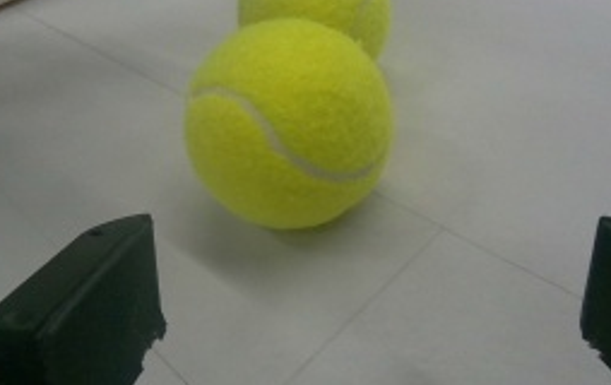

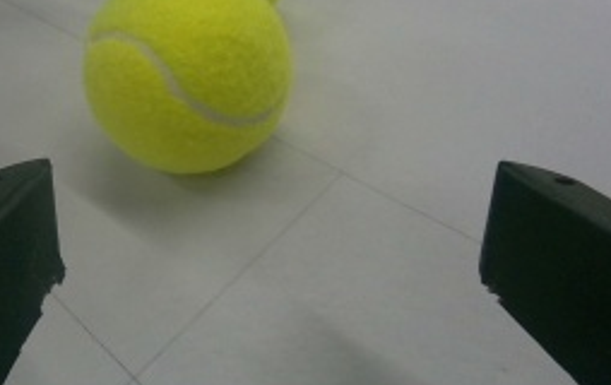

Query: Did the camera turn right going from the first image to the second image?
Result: yes
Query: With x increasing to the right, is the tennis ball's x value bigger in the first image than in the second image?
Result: yes
